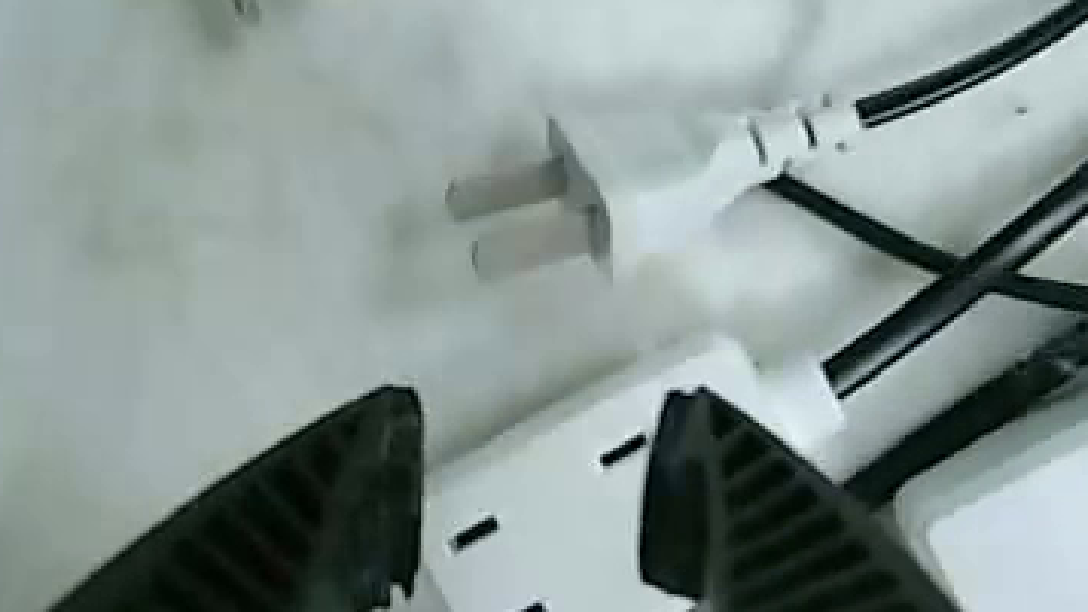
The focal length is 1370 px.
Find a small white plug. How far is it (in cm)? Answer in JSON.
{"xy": [635, 184], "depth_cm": 18.2}
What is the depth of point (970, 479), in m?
0.166
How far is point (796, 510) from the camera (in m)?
0.114
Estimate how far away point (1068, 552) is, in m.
0.162
